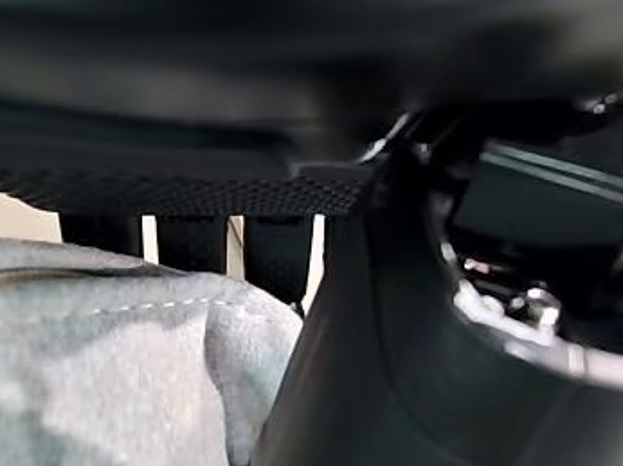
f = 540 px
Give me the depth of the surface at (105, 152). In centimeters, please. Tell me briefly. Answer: I'd estimate 6.6 cm.
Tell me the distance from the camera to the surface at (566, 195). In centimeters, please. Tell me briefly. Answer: 6.7 cm from the camera.
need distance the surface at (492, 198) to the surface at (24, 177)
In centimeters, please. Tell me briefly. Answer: approx 6.4 cm
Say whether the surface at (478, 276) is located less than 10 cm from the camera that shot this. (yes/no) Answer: Yes
